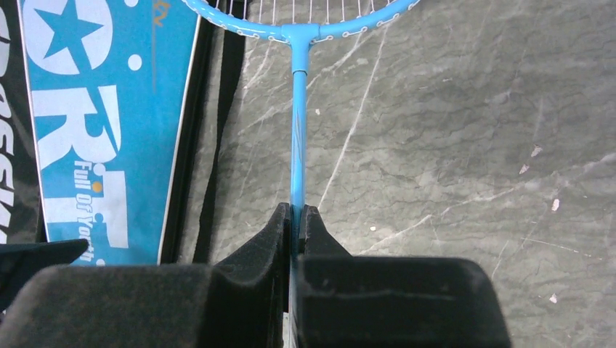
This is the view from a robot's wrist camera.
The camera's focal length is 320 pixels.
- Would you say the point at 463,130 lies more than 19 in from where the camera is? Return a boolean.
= False
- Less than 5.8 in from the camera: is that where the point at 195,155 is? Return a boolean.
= False
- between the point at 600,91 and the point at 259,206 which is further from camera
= point at 259,206
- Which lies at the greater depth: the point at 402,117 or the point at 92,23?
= point at 92,23
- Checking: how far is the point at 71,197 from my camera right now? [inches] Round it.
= 13
